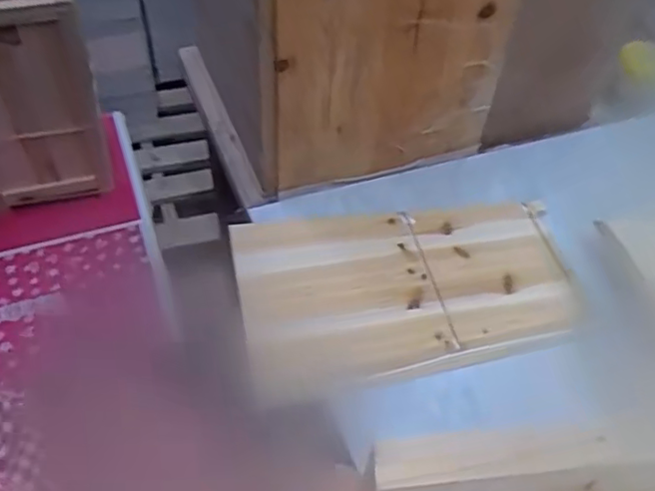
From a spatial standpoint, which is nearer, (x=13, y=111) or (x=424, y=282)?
(x=424, y=282)

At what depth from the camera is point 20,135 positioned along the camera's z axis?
1.012 metres

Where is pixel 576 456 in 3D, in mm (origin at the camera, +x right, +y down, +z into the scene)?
(134, 114, 337)

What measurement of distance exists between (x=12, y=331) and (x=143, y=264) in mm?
225

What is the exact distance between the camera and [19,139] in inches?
40.05

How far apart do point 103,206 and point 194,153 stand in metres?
0.588

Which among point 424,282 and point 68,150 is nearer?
point 424,282

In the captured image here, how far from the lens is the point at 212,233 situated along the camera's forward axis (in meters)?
1.549

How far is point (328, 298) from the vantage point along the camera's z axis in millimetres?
649

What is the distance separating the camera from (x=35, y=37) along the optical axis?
0.882 meters

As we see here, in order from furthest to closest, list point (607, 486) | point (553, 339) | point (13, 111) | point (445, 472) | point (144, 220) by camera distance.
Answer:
point (144, 220)
point (13, 111)
point (553, 339)
point (607, 486)
point (445, 472)

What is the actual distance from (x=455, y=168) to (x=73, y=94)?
1.991 ft

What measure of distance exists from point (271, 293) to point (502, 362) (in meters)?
0.245

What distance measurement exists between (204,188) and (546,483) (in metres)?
1.410

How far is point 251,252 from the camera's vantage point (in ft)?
2.242

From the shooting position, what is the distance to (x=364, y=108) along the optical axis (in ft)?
2.445

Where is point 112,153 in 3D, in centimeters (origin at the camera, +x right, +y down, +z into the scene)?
(-39.9, -17.1, 116.3)

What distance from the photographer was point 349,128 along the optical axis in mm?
749

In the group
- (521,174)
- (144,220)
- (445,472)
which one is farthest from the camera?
(144,220)

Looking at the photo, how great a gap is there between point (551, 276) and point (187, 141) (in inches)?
49.96

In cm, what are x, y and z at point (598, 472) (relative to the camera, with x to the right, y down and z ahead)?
(14.9, 12.5, 34.5)

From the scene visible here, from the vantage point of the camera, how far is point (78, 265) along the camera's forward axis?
3.432ft

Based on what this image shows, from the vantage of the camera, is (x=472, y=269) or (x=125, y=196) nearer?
(x=472, y=269)
